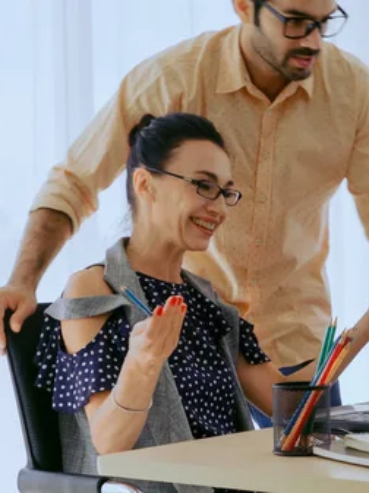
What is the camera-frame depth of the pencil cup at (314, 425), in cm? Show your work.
Edges: (301, 381), (301, 455)
True span parallel to the image plane ≈ 11.2 cm
Span in the image = 455 − 381 = 74 px
Focal length ≈ 1950 px
Distance = focal length × true span / span in the image = 1950 × 11.2 / 74 = 295.1 cm
